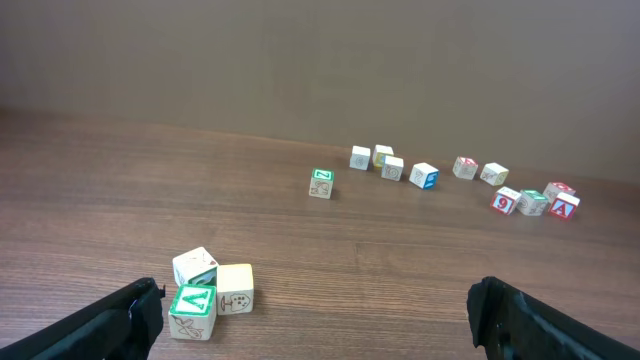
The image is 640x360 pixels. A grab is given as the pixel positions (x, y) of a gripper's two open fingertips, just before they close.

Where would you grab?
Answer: [[303, 186], [337, 191]]

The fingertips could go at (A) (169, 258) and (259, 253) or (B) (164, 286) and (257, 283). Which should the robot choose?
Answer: B

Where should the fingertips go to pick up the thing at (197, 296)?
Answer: [[167, 300], [262, 288]]

